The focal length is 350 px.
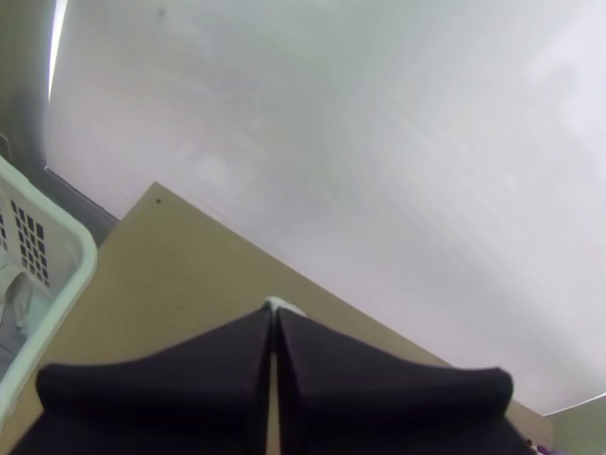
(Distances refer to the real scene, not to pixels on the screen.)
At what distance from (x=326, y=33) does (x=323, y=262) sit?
412 mm

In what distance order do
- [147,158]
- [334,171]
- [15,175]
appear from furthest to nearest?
[147,158] > [334,171] > [15,175]

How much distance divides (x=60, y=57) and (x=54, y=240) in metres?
0.413

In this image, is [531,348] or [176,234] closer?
[176,234]

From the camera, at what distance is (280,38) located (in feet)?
1.327

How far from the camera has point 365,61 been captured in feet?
1.308

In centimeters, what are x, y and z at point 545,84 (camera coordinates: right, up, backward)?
(31.8, 18.1, -33.7)

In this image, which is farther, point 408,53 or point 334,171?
point 334,171

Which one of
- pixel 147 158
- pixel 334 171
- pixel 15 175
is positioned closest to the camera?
pixel 15 175

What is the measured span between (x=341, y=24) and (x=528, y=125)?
28.2 cm

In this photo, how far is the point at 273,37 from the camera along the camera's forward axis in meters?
0.405

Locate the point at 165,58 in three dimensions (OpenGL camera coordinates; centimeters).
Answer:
(-20.8, 26.4, -46.0)

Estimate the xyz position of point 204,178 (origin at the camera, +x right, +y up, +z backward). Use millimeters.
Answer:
(-177, 88, -604)

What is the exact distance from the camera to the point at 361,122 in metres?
0.459

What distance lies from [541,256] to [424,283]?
0.767 feet

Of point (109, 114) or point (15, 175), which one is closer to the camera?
point (15, 175)

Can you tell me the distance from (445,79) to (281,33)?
217mm

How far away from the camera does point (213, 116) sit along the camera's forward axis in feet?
1.682

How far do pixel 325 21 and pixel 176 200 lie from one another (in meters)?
0.322

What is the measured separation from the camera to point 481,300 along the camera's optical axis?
2.004 feet

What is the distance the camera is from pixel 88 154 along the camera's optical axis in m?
0.660

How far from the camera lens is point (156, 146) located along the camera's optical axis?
1.929 ft

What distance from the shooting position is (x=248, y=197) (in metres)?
0.604
